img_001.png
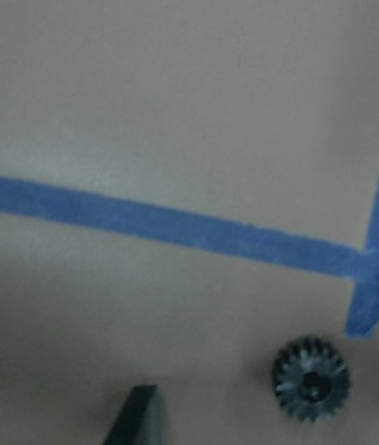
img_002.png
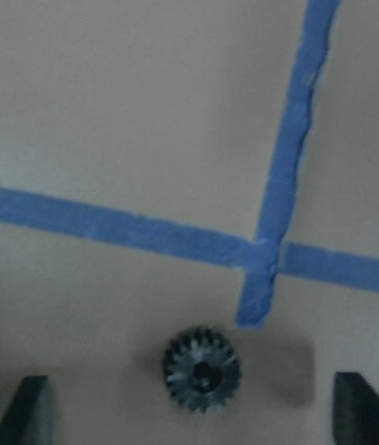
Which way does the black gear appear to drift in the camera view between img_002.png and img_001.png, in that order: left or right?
Right
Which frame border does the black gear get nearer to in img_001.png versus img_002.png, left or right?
Right
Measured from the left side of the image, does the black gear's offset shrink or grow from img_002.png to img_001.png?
Grow
